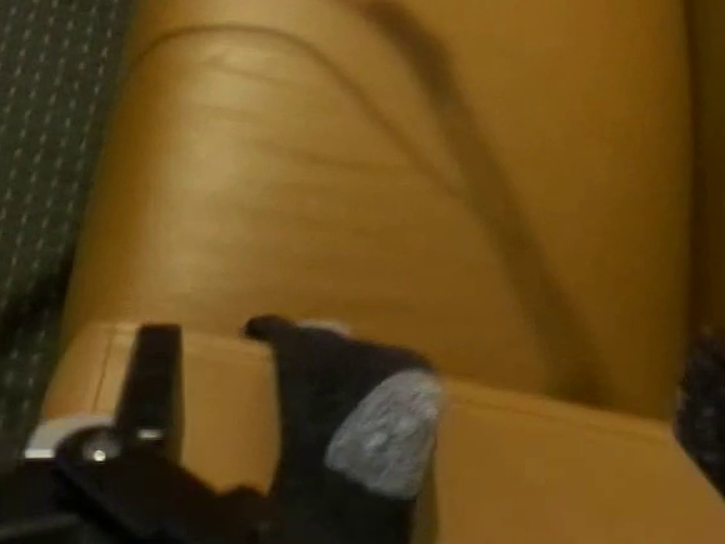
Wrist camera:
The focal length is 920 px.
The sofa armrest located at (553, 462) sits 43.6 centimeters from the camera.
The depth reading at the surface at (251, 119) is 67.8 centimeters.
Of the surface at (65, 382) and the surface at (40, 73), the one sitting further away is the surface at (40, 73).
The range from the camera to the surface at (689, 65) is 84.6 centimeters.
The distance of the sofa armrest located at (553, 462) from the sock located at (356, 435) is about 12.6 centimeters.
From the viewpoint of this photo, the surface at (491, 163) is 73.4 centimeters away.
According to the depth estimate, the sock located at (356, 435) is 35.0 centimeters from the camera.
